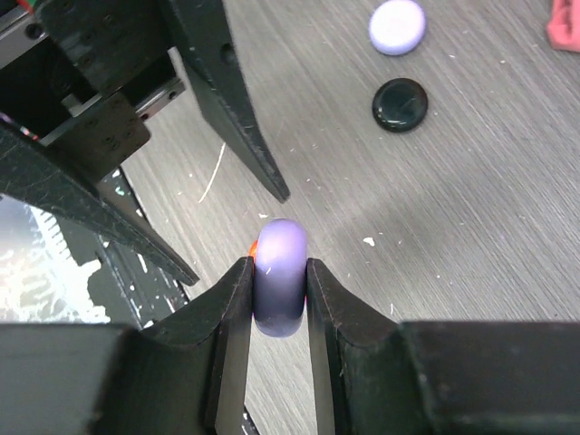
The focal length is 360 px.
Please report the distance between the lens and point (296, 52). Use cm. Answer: Around 35.6 cm.
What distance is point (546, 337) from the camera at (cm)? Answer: Roughly 3.3 cm.
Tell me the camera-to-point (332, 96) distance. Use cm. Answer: 34.6 cm from the camera.
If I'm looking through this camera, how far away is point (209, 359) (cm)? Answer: Close to 6.2 cm.
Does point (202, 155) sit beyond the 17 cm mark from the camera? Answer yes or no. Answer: Yes.
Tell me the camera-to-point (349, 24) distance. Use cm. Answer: About 34.4 cm.
